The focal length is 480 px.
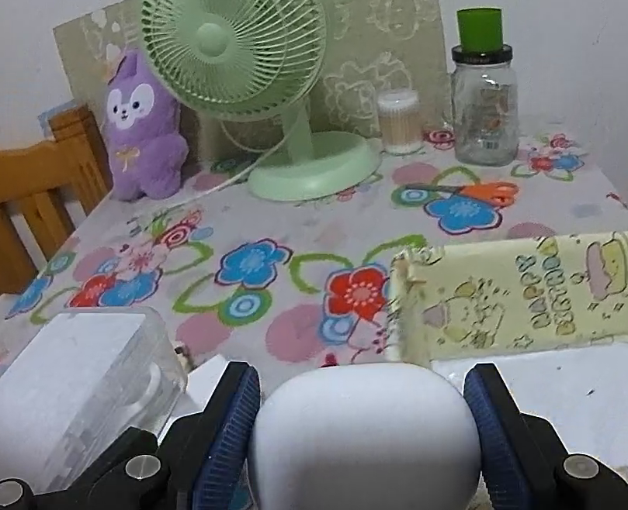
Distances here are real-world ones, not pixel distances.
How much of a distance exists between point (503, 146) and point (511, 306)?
1.025 ft

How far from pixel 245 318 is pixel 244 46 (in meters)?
0.250

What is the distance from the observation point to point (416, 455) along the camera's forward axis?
91 mm

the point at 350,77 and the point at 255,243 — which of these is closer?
the point at 255,243

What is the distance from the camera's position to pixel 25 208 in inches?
31.30

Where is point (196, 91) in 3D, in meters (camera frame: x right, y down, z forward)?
(-0.125, -0.171, 0.472)

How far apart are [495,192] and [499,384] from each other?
0.423 meters

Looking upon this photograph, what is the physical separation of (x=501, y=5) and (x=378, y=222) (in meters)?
0.365

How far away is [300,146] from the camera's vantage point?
58.4cm

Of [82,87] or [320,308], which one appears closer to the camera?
[320,308]

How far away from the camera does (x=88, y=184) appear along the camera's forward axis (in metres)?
0.735

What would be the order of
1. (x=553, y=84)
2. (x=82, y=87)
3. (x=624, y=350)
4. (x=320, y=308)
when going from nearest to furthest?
(x=624, y=350) < (x=320, y=308) < (x=553, y=84) < (x=82, y=87)

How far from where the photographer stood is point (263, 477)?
0.315 ft

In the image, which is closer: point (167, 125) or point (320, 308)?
point (320, 308)

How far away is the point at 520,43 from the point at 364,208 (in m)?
0.343

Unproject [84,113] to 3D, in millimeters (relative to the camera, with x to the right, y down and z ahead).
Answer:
(-372, -224, 681)

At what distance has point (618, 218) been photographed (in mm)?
404

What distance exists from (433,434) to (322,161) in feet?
1.678

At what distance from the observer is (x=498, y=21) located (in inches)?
17.64

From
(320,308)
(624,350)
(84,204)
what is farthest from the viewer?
(84,204)

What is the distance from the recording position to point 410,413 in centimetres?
9.6

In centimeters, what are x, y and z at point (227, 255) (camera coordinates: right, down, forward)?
(-8.9, 0.0, 49.1)

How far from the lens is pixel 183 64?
0.452m
